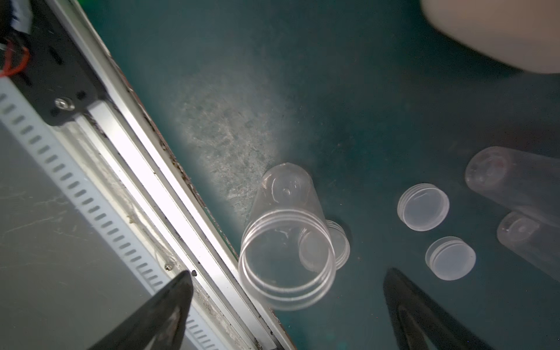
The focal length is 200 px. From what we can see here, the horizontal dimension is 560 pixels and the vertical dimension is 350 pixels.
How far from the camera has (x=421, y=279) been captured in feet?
0.923

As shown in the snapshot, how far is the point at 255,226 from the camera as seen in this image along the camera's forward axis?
0.440 ft

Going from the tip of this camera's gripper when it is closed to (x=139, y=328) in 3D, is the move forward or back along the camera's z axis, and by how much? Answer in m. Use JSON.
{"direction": "back", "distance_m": 0.029}

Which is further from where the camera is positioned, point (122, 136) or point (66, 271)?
point (66, 271)

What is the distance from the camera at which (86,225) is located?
24.4 centimetres

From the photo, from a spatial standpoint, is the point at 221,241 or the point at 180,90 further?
the point at 221,241

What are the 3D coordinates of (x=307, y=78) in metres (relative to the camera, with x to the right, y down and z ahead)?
(0.022, -0.088, 0.203)

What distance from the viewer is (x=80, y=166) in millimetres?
220

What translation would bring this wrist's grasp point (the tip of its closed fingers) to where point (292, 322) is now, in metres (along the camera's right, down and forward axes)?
(0.007, 0.167, 0.205)

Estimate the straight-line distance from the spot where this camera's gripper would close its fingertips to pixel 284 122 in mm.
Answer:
157

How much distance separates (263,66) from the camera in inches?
7.84

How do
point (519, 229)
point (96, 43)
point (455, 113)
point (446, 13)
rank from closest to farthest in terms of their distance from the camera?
point (446, 13)
point (96, 43)
point (455, 113)
point (519, 229)

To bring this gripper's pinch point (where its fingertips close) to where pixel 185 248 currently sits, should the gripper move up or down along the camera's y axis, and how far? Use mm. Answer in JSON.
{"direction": "down", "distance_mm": 46}

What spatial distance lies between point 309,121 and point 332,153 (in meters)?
0.044

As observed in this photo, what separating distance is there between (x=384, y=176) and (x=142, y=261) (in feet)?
1.078

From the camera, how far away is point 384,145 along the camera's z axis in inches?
8.85

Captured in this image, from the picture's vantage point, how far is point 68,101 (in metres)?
0.190

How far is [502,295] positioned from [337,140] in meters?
0.343

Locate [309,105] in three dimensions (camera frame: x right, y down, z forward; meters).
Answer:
(0.025, -0.065, 0.211)

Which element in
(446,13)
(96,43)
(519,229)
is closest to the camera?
(446,13)

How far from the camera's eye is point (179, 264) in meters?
0.262

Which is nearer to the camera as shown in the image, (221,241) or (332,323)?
(221,241)

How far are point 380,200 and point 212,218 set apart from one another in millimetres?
211

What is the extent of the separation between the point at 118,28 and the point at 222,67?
10.1 centimetres

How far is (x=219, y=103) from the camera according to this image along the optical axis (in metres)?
0.209

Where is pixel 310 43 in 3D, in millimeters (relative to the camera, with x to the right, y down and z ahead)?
(23, -117, 194)

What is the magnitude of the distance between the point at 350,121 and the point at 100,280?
0.383 m
